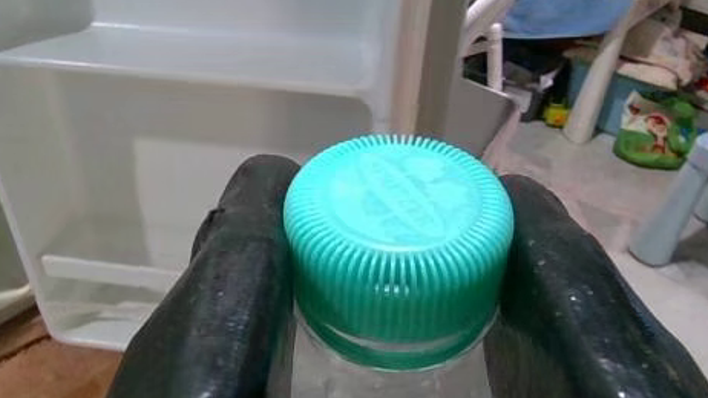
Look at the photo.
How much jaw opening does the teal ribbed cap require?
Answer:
About 27 millimetres.
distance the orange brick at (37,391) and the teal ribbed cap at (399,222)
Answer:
About 810 millimetres.
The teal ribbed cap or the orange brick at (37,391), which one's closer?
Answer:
The teal ribbed cap.
